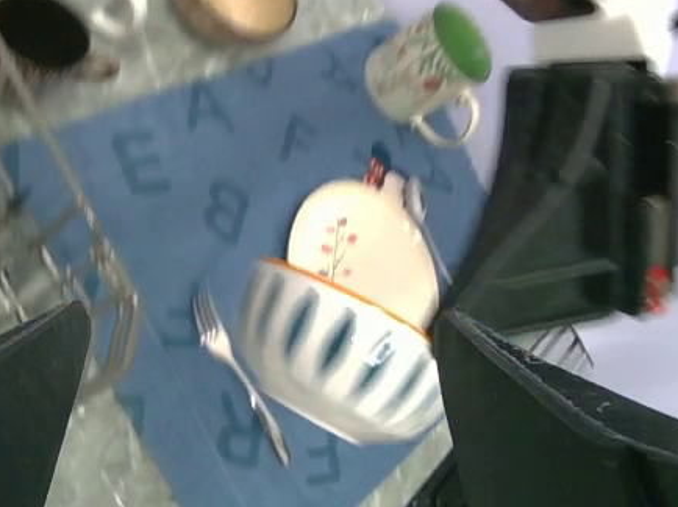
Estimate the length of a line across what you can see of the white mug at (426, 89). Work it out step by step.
Actual size ≈ 13.8 cm
Endpoints: (391, 117), (486, 45)
Size in pixels = √((486 − 391)² + (117 − 45)²) = 119 px
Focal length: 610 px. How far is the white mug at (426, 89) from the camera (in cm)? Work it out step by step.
Depth = focal length × actual size ÷ size in pixels = 610 × 13.8 ÷ 119 = 70.7 cm
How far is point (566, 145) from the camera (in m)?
0.230
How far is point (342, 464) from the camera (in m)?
0.564
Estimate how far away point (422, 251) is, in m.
0.699
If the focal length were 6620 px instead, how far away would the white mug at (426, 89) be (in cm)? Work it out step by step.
Depth = focal length × actual size ÷ size in pixels = 6620 × 13.8 ÷ 119 = 767.7 cm
